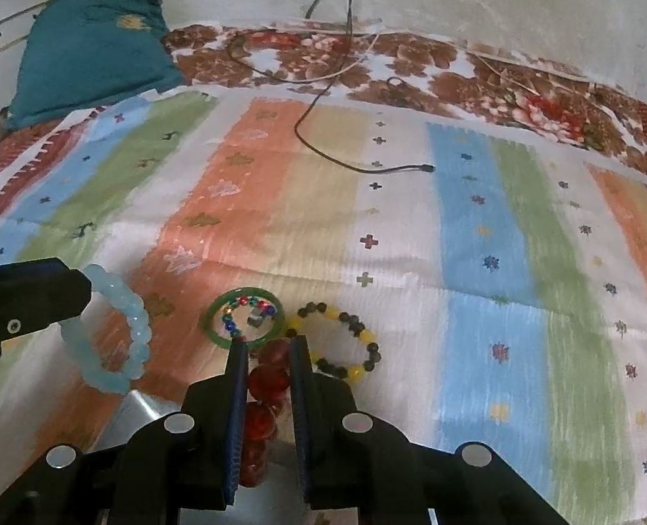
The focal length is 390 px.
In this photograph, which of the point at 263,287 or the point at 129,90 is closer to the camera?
the point at 263,287

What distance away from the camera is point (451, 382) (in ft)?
1.00

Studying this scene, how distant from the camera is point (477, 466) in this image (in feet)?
0.22

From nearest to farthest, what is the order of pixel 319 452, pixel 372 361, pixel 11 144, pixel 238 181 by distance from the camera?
pixel 319 452
pixel 372 361
pixel 238 181
pixel 11 144

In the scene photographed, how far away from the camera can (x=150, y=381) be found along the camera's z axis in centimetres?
28.4

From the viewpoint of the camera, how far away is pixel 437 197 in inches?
18.94

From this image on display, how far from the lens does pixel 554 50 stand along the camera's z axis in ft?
2.48

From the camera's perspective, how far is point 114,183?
1.539ft

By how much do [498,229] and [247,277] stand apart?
30.9 centimetres

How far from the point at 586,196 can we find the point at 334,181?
1.407 ft

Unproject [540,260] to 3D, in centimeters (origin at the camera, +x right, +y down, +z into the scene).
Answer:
(26.5, -0.1, 41.3)

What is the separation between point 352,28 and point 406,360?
85.7cm

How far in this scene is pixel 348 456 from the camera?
74mm

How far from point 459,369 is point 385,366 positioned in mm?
67

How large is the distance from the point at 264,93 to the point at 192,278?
1.482 feet

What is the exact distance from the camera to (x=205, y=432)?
7.6cm

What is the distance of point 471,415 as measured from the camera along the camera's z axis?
28.5 cm

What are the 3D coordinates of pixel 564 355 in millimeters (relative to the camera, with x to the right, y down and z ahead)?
(246, 92, 325)

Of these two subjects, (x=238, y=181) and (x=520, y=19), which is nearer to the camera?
(x=238, y=181)

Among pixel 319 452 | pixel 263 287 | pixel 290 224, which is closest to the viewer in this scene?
pixel 319 452

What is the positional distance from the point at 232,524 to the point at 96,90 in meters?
0.80

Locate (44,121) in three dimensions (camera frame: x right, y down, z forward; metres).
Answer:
(-0.565, -0.297, 0.599)

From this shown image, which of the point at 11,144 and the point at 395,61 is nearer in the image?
the point at 11,144
